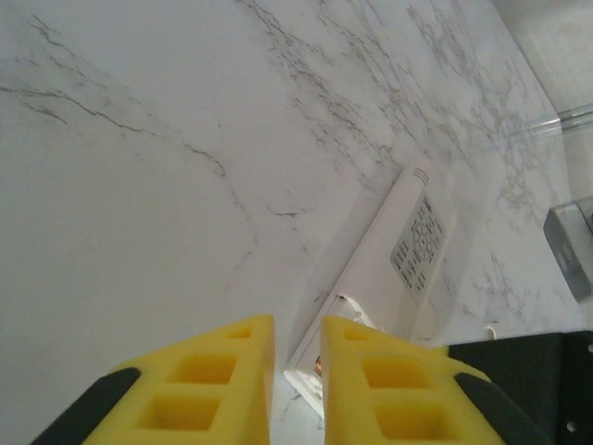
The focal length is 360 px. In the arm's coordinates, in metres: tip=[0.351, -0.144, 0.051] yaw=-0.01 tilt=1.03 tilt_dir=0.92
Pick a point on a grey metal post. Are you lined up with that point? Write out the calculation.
Grey metal post: pixel (570, 245)
Where the gripper would land if it went straight down: (212, 327)
Gap right in the image ≈ 0.140 m
Gap up in the image ≈ 0.037 m
Image right, in the arm's axes = (cos(yaw), sin(yaw)) = (cos(-0.01), sin(-0.01)) = (1.000, -0.010)
Image up, in the arm's axes = (-sin(yaw), cos(yaw)) = (0.010, 1.000)
Move = gap right × image right + gap up × image up = 0.140 × (1.000, -0.010) + 0.037 × (0.010, 1.000) = (0.140, 0.036) m
Target = tip + move = (0.351, -0.144) + (0.140, 0.036) = (0.491, -0.108) m
Distance to move = √(0.140² + 0.036²) = 0.145 m
Lined up (within 0.02 m)? 0.145 ≥ 0.02, so no
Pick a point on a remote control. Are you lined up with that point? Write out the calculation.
Remote control: pixel (398, 269)
Where the gripper would land if it went straight down: (212, 327)
Gap right in the image ≈ 0.092 m
Gap up in the image ≈ 0.027 m
Image right, in the arm's axes = (cos(yaw), sin(yaw)) = (cos(-0.01), sin(-0.01)) = (1.000, -0.010)
Image up, in the arm's axes = (-sin(yaw), cos(yaw)) = (0.010, 1.000)
Move = gap right × image right + gap up × image up = 0.092 × (1.000, -0.010) + 0.027 × (0.010, 1.000) = (0.092, 0.026) m
Target = tip + move = (0.351, -0.144) + (0.092, 0.026) = (0.443, -0.118) m
Distance to move = √(0.092² + 0.026²) = 0.096 m
Lined up (within 0.02 m)? 0.096 ≥ 0.02, so no
